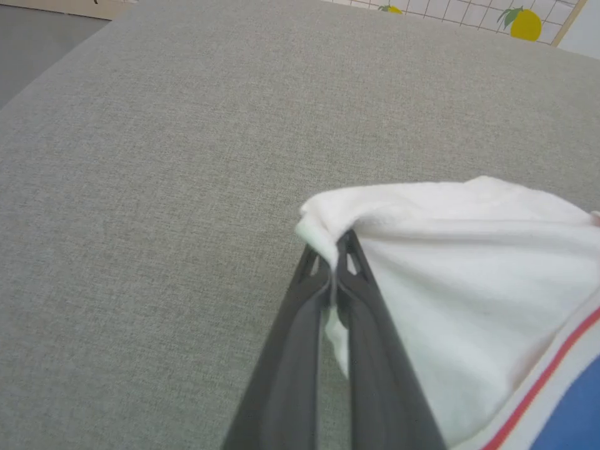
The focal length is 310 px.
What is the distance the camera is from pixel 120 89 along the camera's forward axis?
246 millimetres

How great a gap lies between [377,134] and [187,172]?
0.13 m

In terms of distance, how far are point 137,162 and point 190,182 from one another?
4.2 centimetres

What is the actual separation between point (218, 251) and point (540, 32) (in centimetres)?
91.9

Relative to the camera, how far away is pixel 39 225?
0.18m

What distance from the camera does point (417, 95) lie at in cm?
24.2

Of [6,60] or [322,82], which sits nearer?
[322,82]

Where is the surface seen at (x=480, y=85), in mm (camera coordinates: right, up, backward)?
(159, 123, -253)

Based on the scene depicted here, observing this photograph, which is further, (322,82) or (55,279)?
(322,82)

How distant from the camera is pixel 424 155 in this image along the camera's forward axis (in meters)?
0.21

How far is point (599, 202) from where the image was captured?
187mm

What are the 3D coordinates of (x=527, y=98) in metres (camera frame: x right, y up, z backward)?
(0.198, 0.111, -0.246)

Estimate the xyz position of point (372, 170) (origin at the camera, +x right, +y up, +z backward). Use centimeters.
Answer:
(4.8, 3.7, -19.9)

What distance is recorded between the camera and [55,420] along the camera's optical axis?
145mm

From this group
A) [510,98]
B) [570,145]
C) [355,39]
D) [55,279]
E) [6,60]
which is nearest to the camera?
[55,279]

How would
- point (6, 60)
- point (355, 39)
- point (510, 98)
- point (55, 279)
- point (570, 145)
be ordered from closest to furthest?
1. point (55, 279)
2. point (570, 145)
3. point (510, 98)
4. point (355, 39)
5. point (6, 60)

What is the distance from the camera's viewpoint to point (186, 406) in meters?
0.14

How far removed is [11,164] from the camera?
0.688 feet

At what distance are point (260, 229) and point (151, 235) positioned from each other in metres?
0.06

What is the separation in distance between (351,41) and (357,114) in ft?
0.36

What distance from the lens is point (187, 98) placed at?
23.6 centimetres

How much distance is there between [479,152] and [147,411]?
0.824ft

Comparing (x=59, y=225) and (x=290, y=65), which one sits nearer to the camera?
(x=59, y=225)
